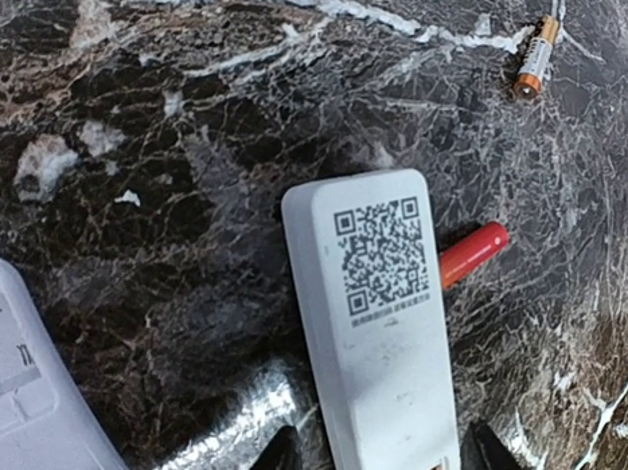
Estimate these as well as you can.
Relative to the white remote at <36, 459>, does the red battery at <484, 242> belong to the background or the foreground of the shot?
the background

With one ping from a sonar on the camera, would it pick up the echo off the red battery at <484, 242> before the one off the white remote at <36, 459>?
no

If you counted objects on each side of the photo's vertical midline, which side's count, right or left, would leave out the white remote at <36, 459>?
right

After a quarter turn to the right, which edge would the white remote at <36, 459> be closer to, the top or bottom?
top

